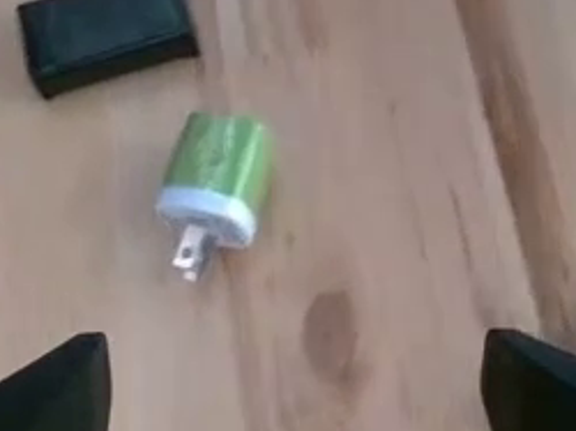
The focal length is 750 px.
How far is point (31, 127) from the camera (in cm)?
27.6
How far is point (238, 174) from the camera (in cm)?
23.1
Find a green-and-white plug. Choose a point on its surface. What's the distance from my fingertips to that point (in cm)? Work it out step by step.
Where the fingertips would meet: at (312, 358), depth ~ 10.9 cm
Green-and-white plug: at (220, 180), depth ~ 22.9 cm
Forward = object depth - fingertip depth = 22.9 - 10.9 = 12.0 cm
Right of the fingertips ~ -1.7 cm
Down from the fingertips ~ -3.4 cm
Distance = sqrt(forward**2 + right**2 + down**2) = sqrt(12.0**2 + (-1.7)**2 + (-3.4)**2) = 12.6 cm
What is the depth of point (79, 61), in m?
0.268
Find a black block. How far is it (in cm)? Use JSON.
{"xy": [104, 28], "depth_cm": 27.1}
